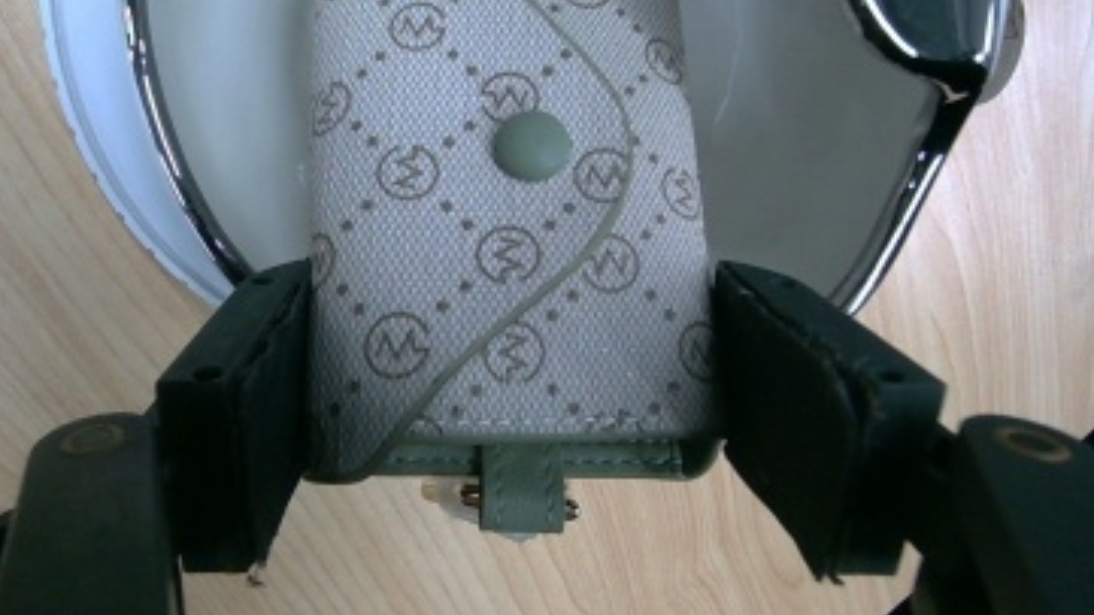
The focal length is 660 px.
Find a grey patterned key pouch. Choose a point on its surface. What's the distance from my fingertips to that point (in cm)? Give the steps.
Where the fingertips would meet: pixel (511, 301), depth ≈ 11.2 cm
Grey patterned key pouch: pixel (510, 346), depth ≈ 8.3 cm
Forward = object depth - fingertip depth = 8.3 - 11.2 = -2.9 cm
Right of the fingertips ≈ -0.2 cm
Down from the fingertips ≈ 0.4 cm
Straight-line distance = √(forward² + right² + down²) = √((-2.9)² + (-0.2)² + 0.4²) = 2.9 cm
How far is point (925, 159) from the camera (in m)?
0.102
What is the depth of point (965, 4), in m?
0.083
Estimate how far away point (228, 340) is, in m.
0.073
